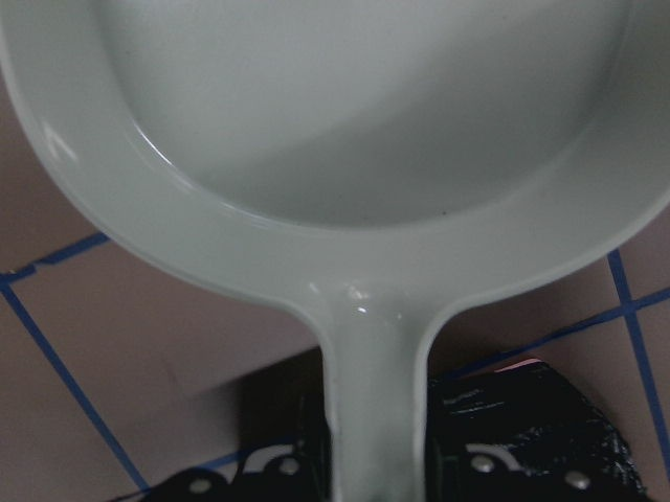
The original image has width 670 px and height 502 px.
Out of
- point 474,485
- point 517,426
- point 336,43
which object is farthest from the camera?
point 517,426

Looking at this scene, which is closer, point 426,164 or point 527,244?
point 527,244

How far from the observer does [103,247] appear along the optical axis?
0.401 meters

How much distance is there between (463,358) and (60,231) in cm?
35.6

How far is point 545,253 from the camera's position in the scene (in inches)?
5.92

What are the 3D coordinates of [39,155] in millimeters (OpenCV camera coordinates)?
(-86, -28, 140)

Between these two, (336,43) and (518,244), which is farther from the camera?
(336,43)

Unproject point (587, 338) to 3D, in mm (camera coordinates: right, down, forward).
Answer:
(216, 75, 419)

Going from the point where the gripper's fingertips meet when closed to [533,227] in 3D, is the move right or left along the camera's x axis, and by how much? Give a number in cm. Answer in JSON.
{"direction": "right", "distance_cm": 5.6}

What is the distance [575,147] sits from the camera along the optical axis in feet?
0.622

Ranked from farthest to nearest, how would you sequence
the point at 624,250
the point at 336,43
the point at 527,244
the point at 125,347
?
the point at 125,347 > the point at 624,250 > the point at 336,43 > the point at 527,244

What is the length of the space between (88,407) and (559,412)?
40.0cm

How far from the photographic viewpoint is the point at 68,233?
398mm

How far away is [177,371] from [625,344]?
0.394 metres

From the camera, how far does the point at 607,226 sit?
0.150 m

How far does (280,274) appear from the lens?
153 millimetres

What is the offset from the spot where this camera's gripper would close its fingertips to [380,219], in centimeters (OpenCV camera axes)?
(0.6, -7.1, 4.2)

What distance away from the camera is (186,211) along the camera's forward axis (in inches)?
7.07

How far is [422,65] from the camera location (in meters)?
0.199

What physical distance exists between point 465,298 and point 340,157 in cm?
9.0

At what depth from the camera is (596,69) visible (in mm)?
188

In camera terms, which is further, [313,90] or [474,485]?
[313,90]

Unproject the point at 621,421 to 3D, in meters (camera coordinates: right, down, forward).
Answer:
(0.260, 0.157, 0.443)

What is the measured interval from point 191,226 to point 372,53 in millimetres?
101

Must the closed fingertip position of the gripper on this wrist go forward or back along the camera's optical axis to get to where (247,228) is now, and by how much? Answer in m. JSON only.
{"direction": "forward", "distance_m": 0.028}

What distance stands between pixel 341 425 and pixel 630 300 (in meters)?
0.365

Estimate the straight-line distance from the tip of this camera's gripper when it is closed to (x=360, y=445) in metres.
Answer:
0.021
